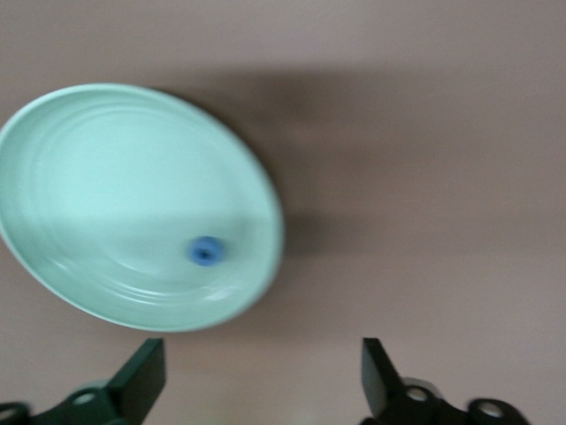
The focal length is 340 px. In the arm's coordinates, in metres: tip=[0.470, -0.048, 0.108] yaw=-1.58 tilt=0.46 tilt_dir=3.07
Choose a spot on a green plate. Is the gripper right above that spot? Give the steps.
Green plate: pixel (106, 177)
Spot straight below the gripper: (274, 236)
Gap right in the image ≈ -0.120 m
Gap up in the image ≈ 0.038 m
Image right, in the arm's axes = (cos(yaw), sin(yaw)) = (cos(-1.58), sin(-1.58)) = (-0.009, -1.000)
Image up, in the arm's axes = (-sin(yaw), cos(yaw)) = (1.000, -0.009)
Move = gap right × image right + gap up × image up = -0.120 × (-0.009, -1.000) + 0.038 × (1.000, -0.009) = (0.039, 0.120) m
Target = tip + move = (0.470, -0.048) + (0.039, 0.120) = (0.509, 0.072) m
Length of the move = √(0.039² + 0.120²) = 0.126 m
Lined up (within 0.02 m)? 0.126 ≥ 0.02, so no
